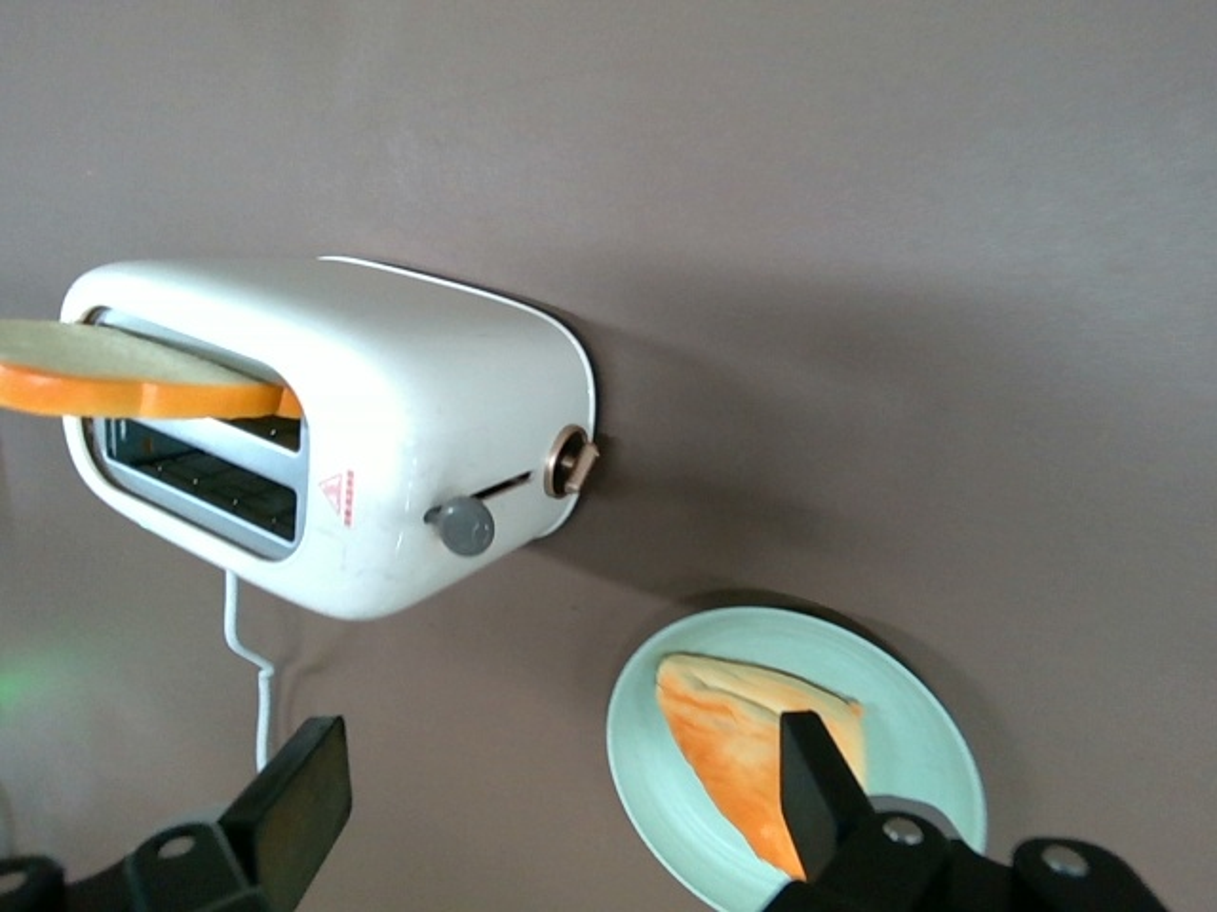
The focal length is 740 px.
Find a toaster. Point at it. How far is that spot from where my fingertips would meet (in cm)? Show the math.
Where the fingertips would meet: at (570, 709), depth ≈ 15.5 cm
Toaster: at (438, 451), depth ≈ 28.3 cm
Ahead = object depth - fingertip depth = 28.3 - 15.5 = 12.8 cm
Right of the fingertips ≈ -5.9 cm
Down from the fingertips ≈ -5.6 cm
Total distance = √(ahead² + right² + down²) = √(12.8² + (-5.9)² + (-5.6)²) = 15.2 cm
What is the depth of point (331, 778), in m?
0.132
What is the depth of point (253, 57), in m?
0.464
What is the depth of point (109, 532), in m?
0.640
